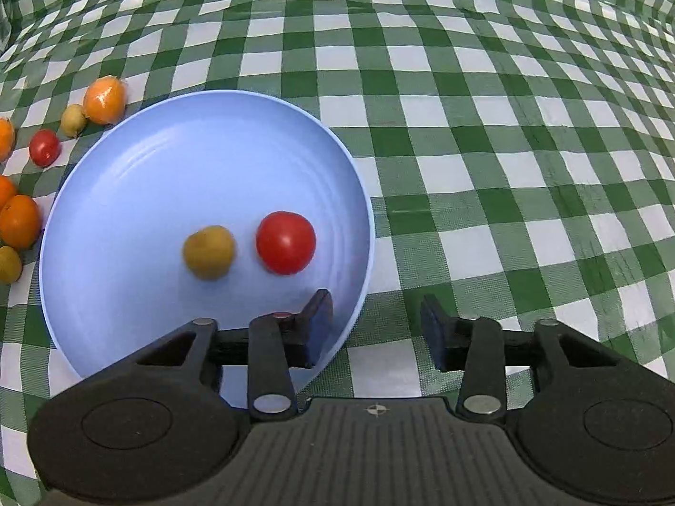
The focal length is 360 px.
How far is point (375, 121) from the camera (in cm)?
25.0
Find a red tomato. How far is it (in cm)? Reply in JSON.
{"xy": [284, 234], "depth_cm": 16.5}
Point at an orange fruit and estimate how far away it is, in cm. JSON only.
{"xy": [104, 103], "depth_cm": 20.8}
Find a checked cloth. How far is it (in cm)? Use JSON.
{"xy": [525, 103], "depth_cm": 27.8}
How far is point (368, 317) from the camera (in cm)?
18.1
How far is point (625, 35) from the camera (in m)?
0.409
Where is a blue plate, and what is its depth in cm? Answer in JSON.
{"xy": [226, 158], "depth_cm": 19.4}
